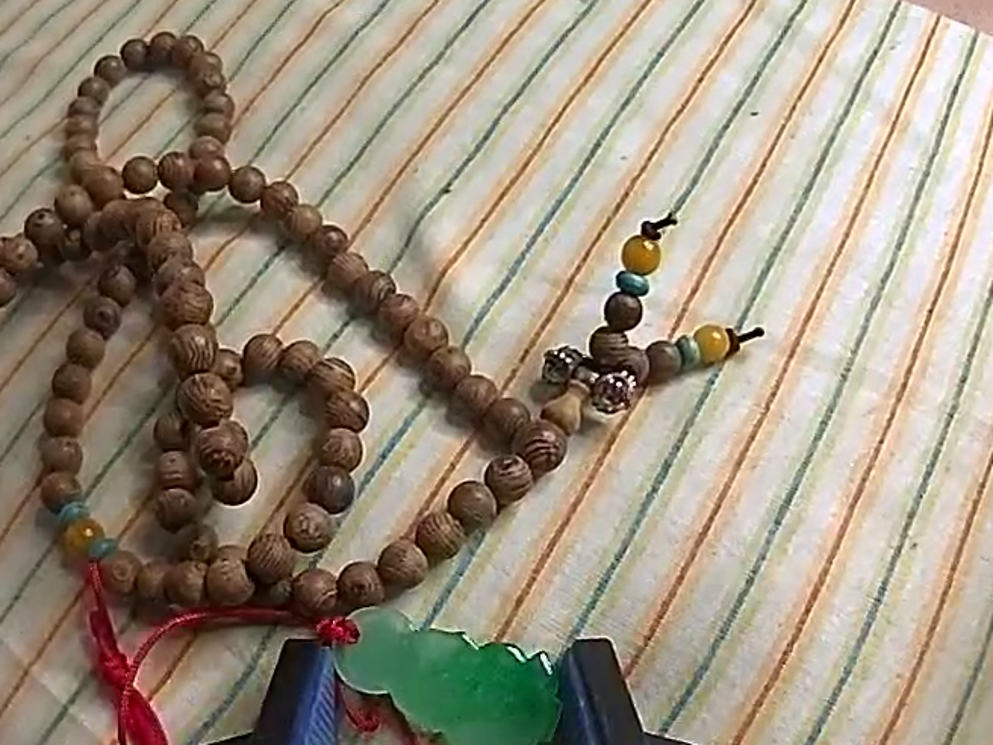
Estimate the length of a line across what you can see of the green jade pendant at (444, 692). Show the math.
True size ~ 1.4 cm
Endpoints: (430, 733), (464, 636)
Size in the image = sqrt((464 - 430)**2 + (733 - 636)**2) = 103 px
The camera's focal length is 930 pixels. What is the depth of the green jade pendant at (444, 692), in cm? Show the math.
Depth = focal length * true size / size in the image = 930 * 1.4 / 103 = 12.6 cm
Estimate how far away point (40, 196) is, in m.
0.164
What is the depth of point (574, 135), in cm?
16.1
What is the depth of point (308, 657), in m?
0.114
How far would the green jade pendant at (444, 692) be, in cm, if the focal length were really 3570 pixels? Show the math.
Depth = focal length * true size / size in the image = 3570 * 1.4 / 103 = 48.5 cm
